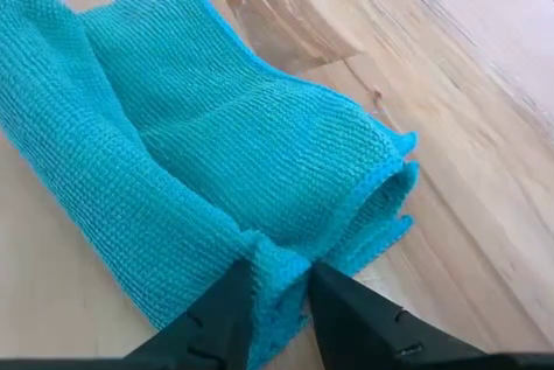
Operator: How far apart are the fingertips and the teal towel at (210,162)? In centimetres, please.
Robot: 4.6 centimetres
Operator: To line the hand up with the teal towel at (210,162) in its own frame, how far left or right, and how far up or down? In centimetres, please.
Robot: left: 2.2 centimetres / up: 2.6 centimetres
